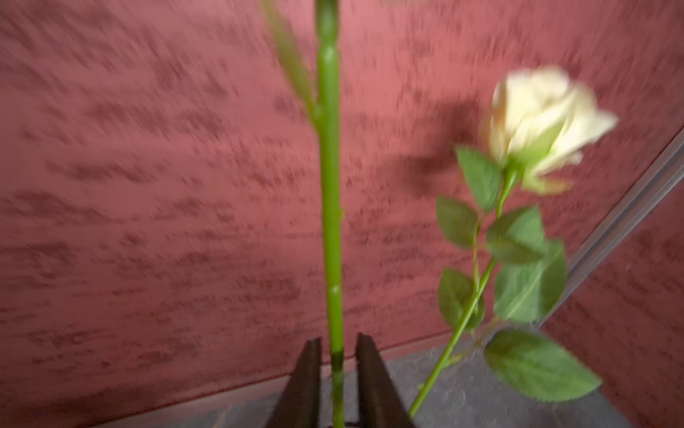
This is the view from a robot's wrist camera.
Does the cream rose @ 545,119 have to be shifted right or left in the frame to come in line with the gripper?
left
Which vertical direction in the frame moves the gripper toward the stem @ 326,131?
up
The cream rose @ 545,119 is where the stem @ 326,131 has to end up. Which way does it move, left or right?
right
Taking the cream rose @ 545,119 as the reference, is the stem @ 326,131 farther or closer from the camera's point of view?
closer
